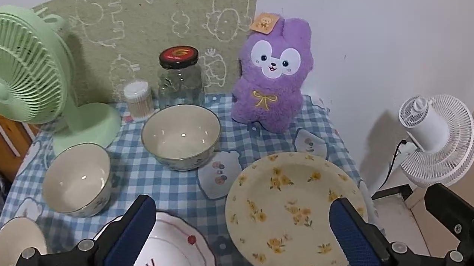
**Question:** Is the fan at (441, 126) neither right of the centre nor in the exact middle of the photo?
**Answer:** No.

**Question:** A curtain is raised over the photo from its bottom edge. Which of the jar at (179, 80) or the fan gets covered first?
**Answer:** The fan.

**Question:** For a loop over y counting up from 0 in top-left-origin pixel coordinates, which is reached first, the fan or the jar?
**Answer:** The jar.

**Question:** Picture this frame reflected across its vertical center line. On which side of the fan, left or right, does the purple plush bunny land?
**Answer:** Right.

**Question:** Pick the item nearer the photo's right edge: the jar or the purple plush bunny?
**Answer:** The purple plush bunny.

